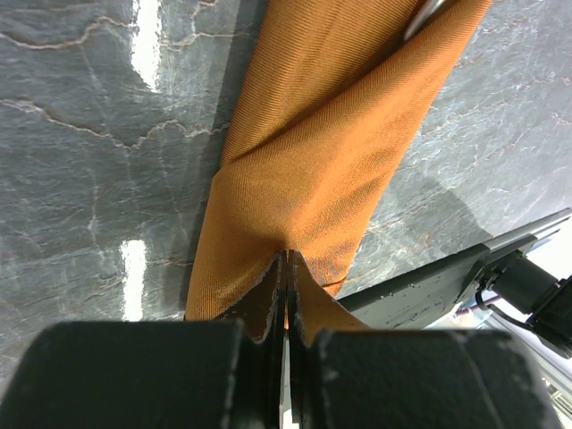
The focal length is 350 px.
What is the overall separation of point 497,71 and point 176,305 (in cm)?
19.9

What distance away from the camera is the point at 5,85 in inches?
2.83

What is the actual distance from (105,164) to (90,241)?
0.026 m

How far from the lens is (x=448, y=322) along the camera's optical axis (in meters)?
0.507

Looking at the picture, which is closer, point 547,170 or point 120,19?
point 120,19

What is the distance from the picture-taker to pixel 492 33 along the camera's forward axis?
0.162 meters

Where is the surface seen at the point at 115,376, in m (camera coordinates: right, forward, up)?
(-0.016, 0.031, -0.014)

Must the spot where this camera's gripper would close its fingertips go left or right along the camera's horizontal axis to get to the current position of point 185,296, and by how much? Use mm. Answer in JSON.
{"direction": "left", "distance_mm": 42}

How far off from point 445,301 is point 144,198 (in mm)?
405

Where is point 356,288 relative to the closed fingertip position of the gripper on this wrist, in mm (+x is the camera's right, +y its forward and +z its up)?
(47, 96, -32)

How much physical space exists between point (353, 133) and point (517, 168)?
248mm

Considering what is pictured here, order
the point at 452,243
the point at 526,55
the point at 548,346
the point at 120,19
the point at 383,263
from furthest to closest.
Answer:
the point at 548,346, the point at 452,243, the point at 383,263, the point at 526,55, the point at 120,19

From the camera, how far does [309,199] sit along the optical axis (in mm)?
136

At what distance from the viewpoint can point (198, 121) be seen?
0.102 m

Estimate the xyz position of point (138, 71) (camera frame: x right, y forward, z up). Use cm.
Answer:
(-3.7, 8.5, 3.5)

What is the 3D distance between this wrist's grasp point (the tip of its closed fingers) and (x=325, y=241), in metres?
0.024

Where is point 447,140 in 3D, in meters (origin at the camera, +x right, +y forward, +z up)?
(0.088, 0.197, 0.043)

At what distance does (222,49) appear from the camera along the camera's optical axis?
0.094 metres

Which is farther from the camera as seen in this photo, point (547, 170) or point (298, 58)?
point (547, 170)

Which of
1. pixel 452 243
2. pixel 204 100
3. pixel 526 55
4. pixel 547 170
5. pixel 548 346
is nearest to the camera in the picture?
pixel 204 100

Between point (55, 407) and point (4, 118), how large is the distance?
0.072 meters

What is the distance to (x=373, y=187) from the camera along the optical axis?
16.0 cm

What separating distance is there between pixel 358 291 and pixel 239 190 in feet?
0.587

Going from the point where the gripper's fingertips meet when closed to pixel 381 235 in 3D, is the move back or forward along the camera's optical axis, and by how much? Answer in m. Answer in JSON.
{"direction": "forward", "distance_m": 0.070}

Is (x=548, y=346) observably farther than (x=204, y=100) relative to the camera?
Yes

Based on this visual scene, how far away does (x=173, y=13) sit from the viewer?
0.082m

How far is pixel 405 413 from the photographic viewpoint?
0.029 metres
